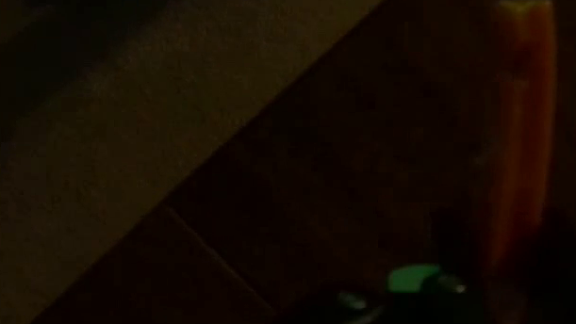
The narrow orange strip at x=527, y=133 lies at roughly 5.8in from the camera.
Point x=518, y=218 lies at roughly 5.8in from the camera.
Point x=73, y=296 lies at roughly 11.2in from the camera.
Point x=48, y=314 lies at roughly 11.2in from the camera.
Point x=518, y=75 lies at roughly 5.8in from the camera.
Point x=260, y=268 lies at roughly 11.5in from the camera.
